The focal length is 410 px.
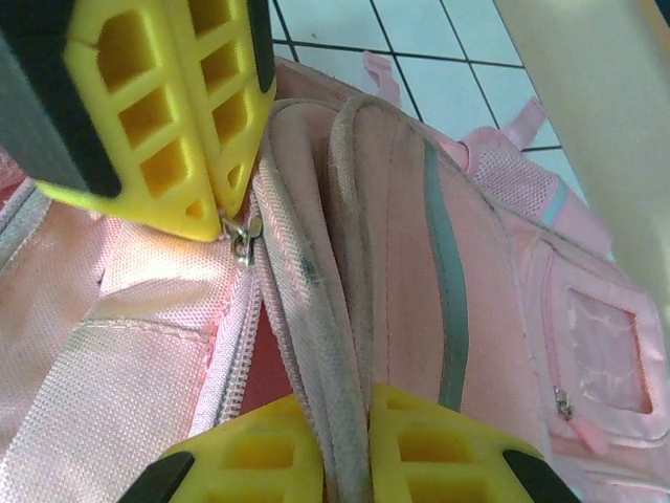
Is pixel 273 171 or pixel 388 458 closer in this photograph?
pixel 388 458

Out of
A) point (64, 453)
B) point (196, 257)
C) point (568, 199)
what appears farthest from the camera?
point (568, 199)

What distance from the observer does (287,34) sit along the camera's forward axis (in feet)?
0.967

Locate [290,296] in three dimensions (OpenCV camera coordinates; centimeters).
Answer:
(-0.8, 0.8, 7.8)

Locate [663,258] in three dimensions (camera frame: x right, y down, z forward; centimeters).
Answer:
(32.6, 0.2, 40.6)

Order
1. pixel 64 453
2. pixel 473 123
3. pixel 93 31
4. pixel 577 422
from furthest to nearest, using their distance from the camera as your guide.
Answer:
pixel 473 123 → pixel 577 422 → pixel 64 453 → pixel 93 31

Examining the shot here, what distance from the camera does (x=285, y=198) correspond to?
94 mm

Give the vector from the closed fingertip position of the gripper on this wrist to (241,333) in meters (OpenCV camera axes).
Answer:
(-0.025, -0.016, 0.007)

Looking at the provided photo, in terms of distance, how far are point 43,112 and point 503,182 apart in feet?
0.874

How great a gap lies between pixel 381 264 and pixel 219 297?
0.048m

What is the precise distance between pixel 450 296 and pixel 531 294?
112 millimetres

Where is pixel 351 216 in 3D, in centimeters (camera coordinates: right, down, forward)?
(0.4, -1.0, 10.6)

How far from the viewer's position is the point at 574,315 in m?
0.260

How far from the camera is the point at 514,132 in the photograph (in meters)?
0.402

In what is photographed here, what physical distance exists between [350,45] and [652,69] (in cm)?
29.8

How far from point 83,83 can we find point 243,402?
71mm

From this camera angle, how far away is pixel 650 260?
0.414 metres

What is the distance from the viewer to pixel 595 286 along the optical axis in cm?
28.1

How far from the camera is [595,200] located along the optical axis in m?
0.445

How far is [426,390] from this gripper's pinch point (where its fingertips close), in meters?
0.043

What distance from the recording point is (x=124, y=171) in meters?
0.076

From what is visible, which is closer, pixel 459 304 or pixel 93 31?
pixel 93 31

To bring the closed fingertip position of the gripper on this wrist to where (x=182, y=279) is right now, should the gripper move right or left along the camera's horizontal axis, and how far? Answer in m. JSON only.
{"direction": "left", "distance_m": 0.042}

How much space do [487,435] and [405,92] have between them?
1.047 feet

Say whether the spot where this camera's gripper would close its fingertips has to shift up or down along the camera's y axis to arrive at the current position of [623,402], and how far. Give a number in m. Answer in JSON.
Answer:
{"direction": "down", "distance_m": 0.059}

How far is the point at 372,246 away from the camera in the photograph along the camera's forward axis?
0.382 feet

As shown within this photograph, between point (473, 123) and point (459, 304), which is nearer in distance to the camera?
point (459, 304)
